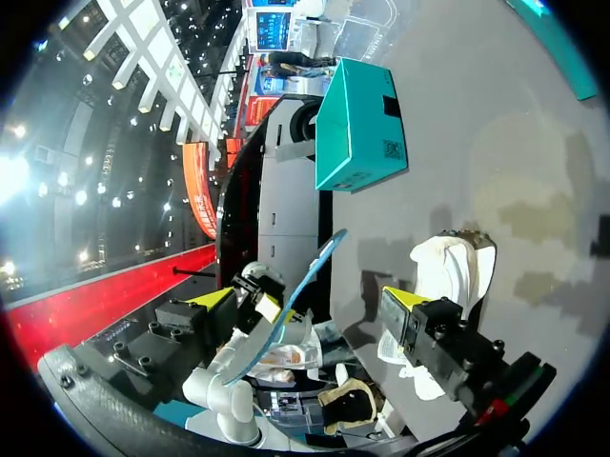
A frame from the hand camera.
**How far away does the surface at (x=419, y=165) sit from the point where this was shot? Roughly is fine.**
14 inches

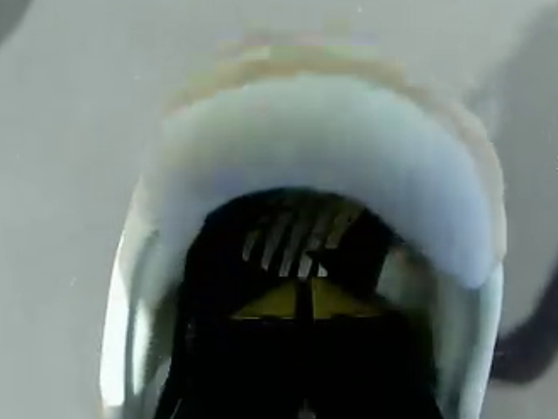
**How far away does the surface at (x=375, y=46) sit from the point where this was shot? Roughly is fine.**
5 inches

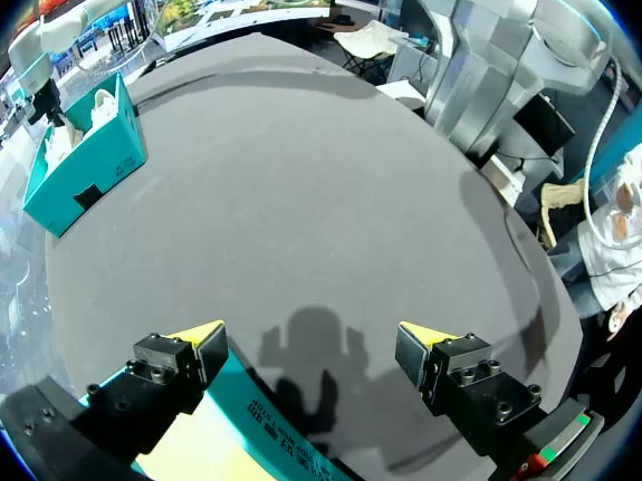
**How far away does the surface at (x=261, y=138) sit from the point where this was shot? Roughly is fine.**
17 inches

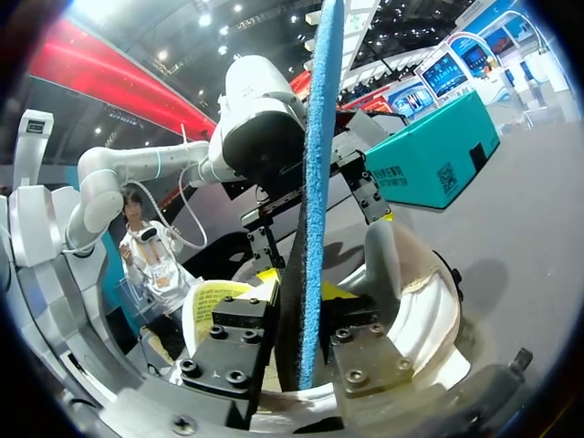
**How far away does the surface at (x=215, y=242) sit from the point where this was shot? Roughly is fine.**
101 inches

